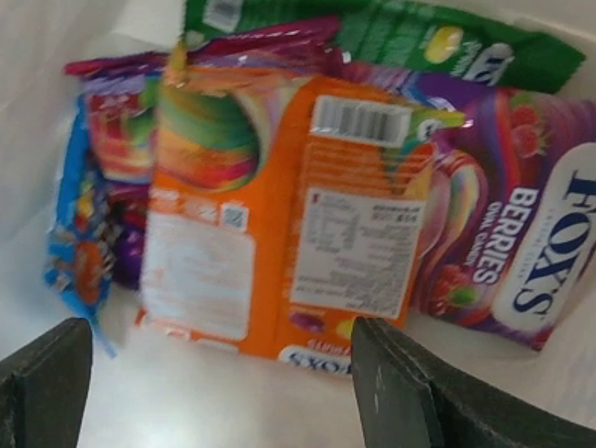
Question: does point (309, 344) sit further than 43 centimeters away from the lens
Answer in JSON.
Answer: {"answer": false}

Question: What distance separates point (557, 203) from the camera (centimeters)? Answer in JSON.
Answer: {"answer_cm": 27.2}

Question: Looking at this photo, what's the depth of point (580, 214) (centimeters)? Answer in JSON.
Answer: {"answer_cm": 27.6}

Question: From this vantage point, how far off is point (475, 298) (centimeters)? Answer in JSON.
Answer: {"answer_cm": 29.9}

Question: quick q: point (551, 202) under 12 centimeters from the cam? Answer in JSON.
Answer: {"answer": false}

